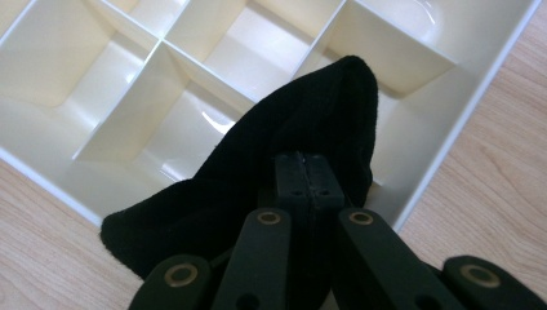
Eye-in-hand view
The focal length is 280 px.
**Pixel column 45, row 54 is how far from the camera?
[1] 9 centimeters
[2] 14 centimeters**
[2] 14 centimeters

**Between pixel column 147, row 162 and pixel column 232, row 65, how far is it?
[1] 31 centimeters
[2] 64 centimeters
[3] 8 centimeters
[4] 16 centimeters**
[3] 8 centimeters

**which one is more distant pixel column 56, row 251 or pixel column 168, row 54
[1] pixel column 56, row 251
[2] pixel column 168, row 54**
[1] pixel column 56, row 251

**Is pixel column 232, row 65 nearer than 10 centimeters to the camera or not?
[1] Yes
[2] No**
[2] No

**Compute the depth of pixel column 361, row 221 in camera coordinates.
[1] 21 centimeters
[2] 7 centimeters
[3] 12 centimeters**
[2] 7 centimeters

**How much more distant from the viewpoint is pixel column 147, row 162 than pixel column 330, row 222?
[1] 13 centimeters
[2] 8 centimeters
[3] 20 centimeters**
[2] 8 centimeters

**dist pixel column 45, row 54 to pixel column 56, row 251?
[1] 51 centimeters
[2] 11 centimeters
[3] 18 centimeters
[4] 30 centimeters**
[2] 11 centimeters

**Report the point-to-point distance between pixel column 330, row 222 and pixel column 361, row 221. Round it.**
1 centimeter

